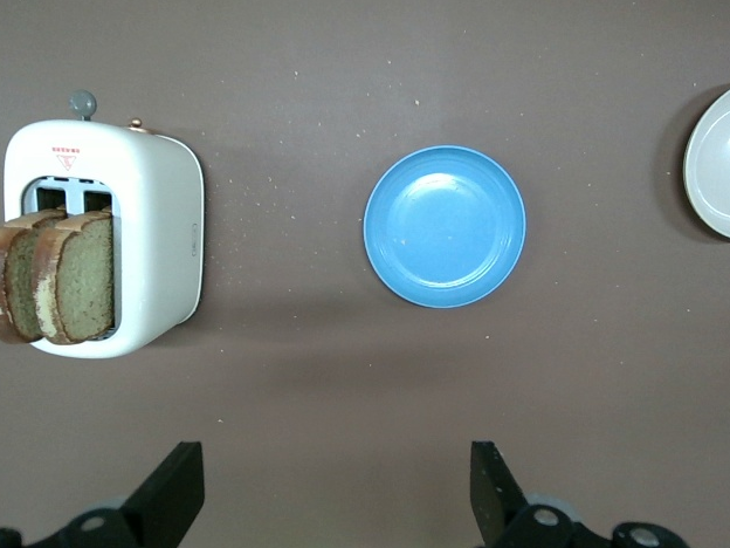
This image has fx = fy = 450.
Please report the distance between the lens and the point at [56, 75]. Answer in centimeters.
Maybe 53.6 cm.

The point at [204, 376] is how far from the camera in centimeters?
That's 60.5 cm.

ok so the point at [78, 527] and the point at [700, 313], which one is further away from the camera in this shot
the point at [700, 313]

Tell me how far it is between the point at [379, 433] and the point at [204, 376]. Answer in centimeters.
They're about 25.1 cm apart.

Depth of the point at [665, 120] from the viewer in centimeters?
The depth is 55.5 cm.

